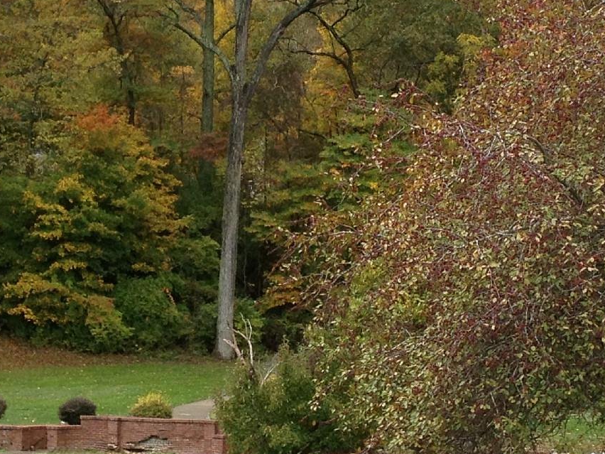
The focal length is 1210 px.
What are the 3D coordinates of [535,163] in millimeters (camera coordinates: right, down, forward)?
(1892, -516, 9859)

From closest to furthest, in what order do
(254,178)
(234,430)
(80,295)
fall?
(234,430), (80,295), (254,178)

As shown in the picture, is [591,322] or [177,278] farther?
[177,278]

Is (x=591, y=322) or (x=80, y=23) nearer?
(x=591, y=322)

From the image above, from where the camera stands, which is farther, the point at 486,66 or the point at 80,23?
the point at 80,23

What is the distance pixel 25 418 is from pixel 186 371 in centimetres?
1098

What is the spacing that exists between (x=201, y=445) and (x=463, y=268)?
20.7m

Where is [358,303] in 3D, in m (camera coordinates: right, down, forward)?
(0.61, 0.83, 13.06)

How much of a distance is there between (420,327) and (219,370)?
3204cm

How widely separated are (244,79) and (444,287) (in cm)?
3541

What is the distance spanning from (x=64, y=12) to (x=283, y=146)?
11696 millimetres

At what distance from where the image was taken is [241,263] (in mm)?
52077

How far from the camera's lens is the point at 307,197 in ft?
155

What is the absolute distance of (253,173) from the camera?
53.6 m

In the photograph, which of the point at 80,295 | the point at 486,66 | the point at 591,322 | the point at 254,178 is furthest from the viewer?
the point at 254,178

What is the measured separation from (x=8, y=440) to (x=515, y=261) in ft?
74.3

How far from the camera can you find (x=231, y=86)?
4836 centimetres

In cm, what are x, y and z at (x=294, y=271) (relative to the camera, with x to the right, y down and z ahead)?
(-12, 64, 1718)

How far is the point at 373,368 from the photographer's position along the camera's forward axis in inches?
458

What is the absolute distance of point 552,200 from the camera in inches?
385

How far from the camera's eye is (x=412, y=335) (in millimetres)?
11425

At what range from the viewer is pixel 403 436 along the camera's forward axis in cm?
1082

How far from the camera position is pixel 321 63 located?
175 ft
